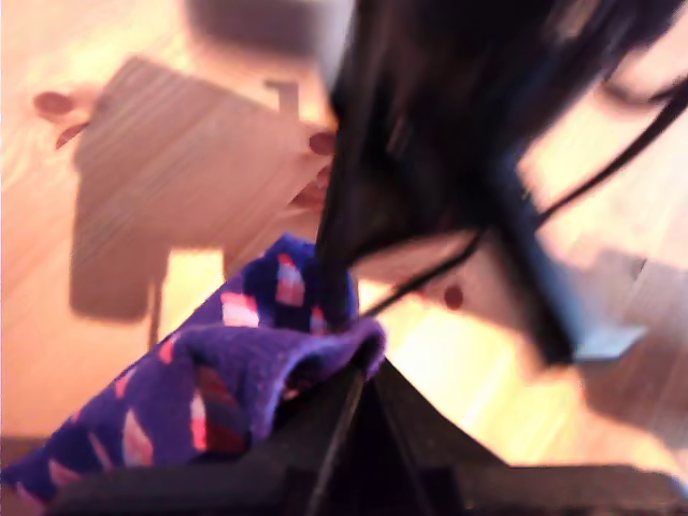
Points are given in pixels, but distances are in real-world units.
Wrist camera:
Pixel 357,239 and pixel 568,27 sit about 0.090 m from each other.
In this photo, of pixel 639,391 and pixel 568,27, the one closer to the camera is pixel 568,27.
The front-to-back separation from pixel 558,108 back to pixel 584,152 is 0.198 m.
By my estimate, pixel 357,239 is 0.169 m from the camera.
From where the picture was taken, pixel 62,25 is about 0.241 m away.
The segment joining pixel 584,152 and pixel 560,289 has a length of 0.241 m.
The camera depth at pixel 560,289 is 0.113 m.
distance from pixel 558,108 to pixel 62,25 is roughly 0.243 m
